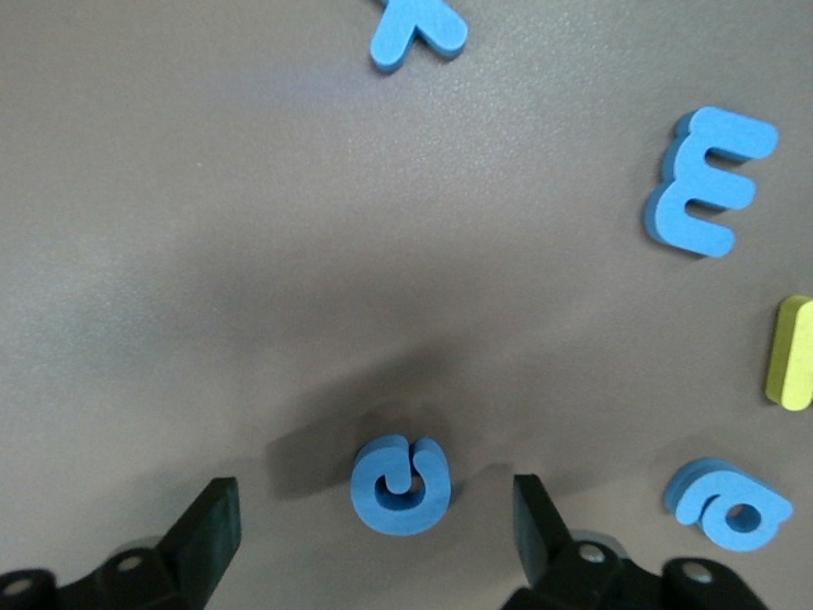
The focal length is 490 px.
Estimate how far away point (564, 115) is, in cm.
13.3
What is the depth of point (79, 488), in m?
0.158
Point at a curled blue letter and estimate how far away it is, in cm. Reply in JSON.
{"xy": [403, 483], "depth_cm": 14.9}
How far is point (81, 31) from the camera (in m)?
0.130
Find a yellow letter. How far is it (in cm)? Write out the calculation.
Pixel: (794, 352)
Edge pixels: (788, 296), (788, 409)
Size in the image = 409 - 296 = 113 px
Real size ~ 3.3 cm
Depth = focal length * real size / size in the image = 490 * 3.3 / 113 = 14.3 cm
